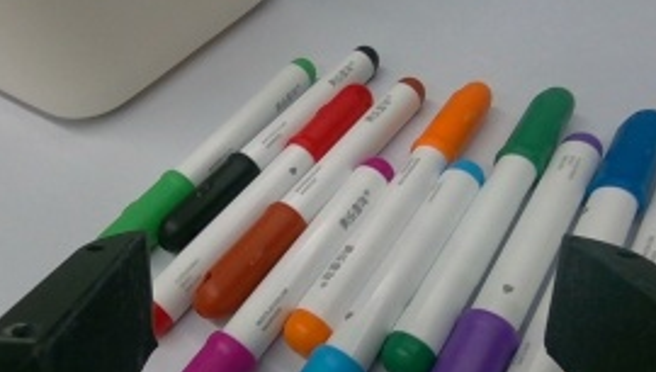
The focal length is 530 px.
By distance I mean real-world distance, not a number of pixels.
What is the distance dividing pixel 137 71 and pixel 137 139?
3.4cm

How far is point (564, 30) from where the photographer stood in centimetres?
26.9

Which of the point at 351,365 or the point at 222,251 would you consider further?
the point at 222,251

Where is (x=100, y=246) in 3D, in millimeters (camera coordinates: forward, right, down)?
(87, -39, 10)

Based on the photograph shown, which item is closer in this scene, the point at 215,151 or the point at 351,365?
the point at 351,365

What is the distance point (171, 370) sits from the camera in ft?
0.554

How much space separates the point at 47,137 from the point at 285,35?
5.44 inches

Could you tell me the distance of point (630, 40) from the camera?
0.258 m

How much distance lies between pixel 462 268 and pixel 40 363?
0.129 m

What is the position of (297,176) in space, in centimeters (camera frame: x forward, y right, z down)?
(20.7, -1.2, -0.4)

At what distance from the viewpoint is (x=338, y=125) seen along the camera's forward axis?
0.728ft

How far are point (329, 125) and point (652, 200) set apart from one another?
118mm

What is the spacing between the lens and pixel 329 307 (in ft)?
0.525

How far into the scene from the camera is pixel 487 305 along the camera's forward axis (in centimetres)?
15.2

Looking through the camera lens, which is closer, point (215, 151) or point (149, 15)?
point (215, 151)

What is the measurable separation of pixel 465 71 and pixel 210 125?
12.4cm

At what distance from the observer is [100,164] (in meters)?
0.246

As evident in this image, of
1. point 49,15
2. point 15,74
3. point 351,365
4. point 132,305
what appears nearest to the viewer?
point 132,305

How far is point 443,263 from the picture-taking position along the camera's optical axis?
16.5 cm

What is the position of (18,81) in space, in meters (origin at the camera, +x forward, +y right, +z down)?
(0.250, -0.150, -0.051)

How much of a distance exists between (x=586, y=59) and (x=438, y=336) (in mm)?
167

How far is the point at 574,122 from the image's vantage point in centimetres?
22.5

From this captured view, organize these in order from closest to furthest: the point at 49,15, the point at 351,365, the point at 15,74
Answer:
the point at 351,365 < the point at 49,15 < the point at 15,74
